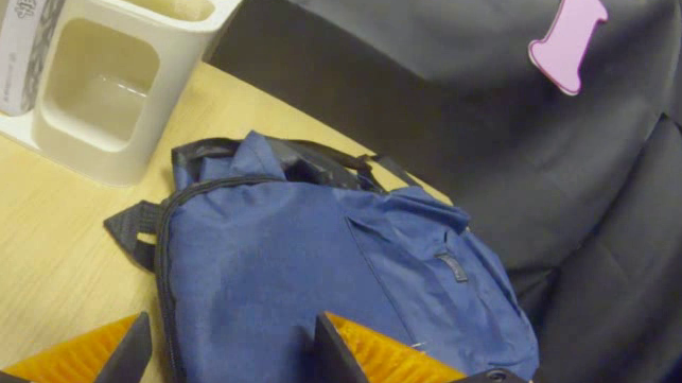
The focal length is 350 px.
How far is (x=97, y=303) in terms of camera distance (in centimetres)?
14.8

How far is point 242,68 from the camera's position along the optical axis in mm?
612

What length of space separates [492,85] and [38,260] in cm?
73.6

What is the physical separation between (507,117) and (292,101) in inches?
17.73

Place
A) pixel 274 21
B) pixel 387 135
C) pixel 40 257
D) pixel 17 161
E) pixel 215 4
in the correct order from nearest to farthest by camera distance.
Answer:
pixel 40 257 < pixel 17 161 < pixel 215 4 < pixel 274 21 < pixel 387 135

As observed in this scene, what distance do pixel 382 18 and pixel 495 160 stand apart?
40.5cm

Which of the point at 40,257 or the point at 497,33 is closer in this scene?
the point at 40,257

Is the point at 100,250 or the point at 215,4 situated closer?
the point at 100,250

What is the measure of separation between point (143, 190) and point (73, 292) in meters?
0.116

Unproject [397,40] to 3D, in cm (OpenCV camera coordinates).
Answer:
(12.1, -30.3, 58.0)

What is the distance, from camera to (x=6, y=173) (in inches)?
6.15

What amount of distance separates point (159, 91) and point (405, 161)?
23.99 inches

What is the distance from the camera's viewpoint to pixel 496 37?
56.8 centimetres

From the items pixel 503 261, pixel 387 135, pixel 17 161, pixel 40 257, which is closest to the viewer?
pixel 40 257

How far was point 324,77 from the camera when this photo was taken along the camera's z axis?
62.6cm

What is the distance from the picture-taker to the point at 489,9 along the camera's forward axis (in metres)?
0.543

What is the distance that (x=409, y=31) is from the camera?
1.877 ft

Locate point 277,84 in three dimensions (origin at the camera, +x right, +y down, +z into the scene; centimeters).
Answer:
(-11.2, -23.5, 63.6)

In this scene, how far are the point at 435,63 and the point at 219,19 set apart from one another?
0.495m

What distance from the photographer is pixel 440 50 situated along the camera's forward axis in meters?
0.589

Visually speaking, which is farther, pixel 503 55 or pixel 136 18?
pixel 503 55

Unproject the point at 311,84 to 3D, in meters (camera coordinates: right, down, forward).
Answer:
(-0.046, -0.230, 0.635)

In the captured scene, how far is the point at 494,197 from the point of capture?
768 millimetres
